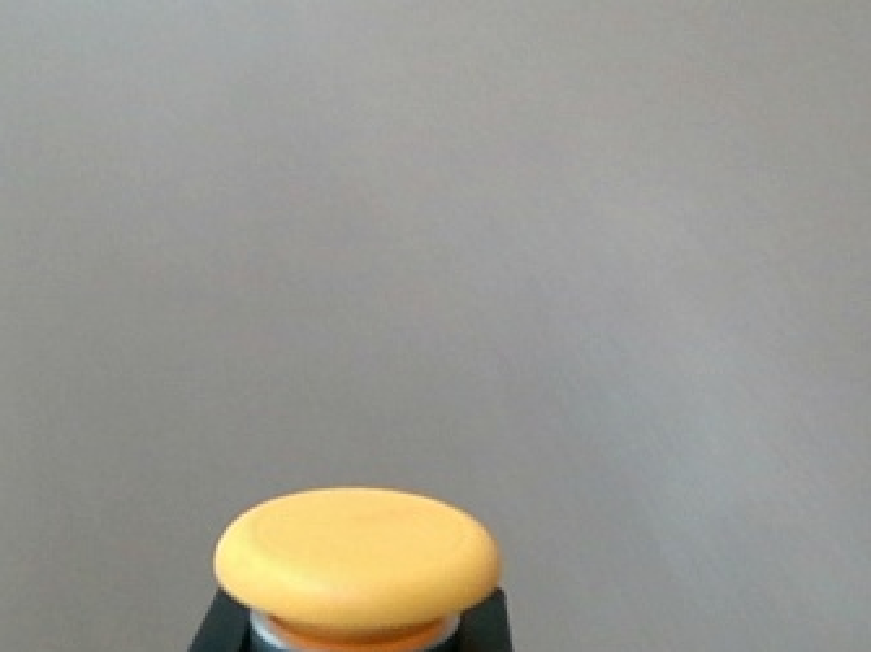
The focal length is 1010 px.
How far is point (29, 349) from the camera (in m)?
0.383
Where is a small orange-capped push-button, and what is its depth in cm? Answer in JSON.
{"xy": [357, 564], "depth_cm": 12.5}
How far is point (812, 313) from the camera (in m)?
0.291
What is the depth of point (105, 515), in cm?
33.5
